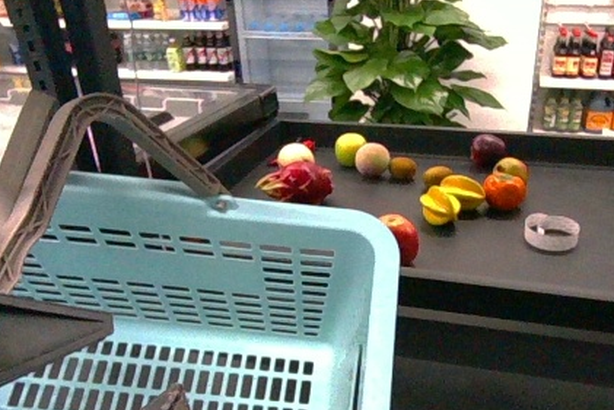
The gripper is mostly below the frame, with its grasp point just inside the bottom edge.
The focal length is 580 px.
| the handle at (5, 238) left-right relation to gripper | left |
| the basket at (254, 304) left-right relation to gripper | left |
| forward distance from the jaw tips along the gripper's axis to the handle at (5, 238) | 17 cm |
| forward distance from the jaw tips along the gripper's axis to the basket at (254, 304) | 33 cm |
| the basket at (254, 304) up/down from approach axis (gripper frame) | 20 cm down |
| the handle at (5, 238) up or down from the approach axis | down |
